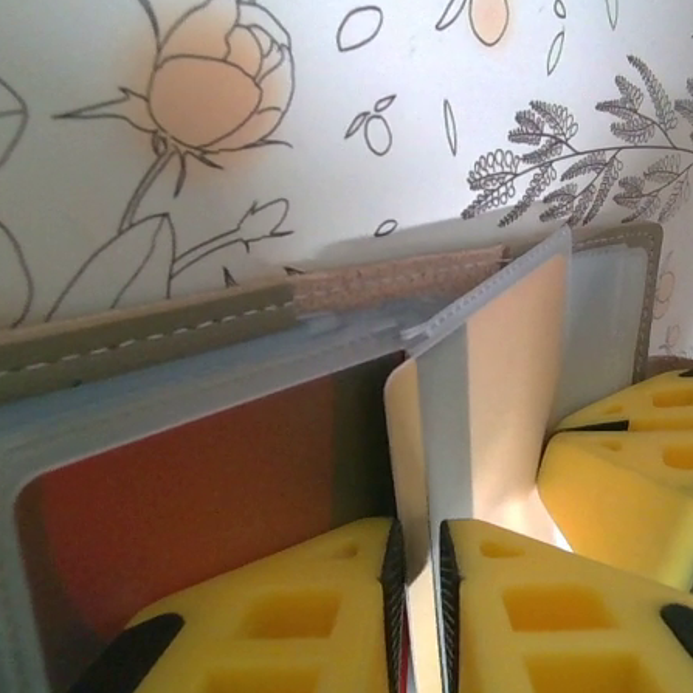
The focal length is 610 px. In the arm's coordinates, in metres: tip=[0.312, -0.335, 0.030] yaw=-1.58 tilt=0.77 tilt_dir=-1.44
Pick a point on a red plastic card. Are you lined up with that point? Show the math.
Red plastic card: at (186, 493)
Going straight down, the gripper lands at: (421, 544)
Error right in the picture ≈ -0.033 m
Error up in the picture ≈ 0.024 m
Picture right, in the arm's axes = (cos(yaw), sin(yaw)) = (cos(-1.58), sin(-1.58)) = (-0.009, -1.000)
Picture up, in the arm's axes = (-sin(yaw), cos(yaw)) = (1.000, -0.009)
Move = error right × picture right + error up × picture up = -0.033 × (-0.009, -1.000) + 0.024 × (1.000, -0.009) = (0.024, 0.033) m
Target = tip + move = (0.312, -0.335) + (0.024, 0.033) = (0.336, -0.302) m
Distance to move = √(0.024² + 0.033²) = 0.041 m
Lined up (within 0.02 m)? 0.041 ≥ 0.02, so no
